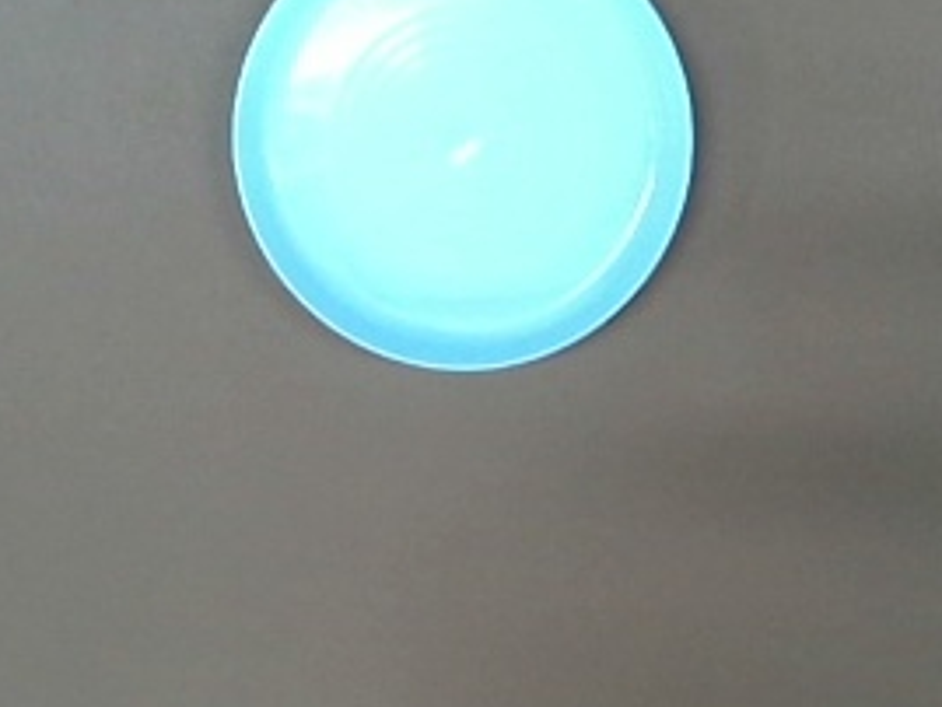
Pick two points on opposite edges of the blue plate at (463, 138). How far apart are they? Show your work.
Real size ≈ 18.6 cm
Edge pixels: (232, 140), (695, 140)
Apparent size = 695 - 232 = 463 px
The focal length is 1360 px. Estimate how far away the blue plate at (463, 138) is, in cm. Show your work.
Distance from the camera = focal length × real size / apparent size = 1360 × 18.6 / 463 = 54.6 cm
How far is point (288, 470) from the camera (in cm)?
59.0
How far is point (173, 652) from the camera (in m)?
0.606
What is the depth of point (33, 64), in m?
0.561
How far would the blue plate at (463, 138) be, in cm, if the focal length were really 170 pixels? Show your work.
Distance from the camera = focal length × real size / apparent size = 170 × 18.6 / 463 = 6.8 cm
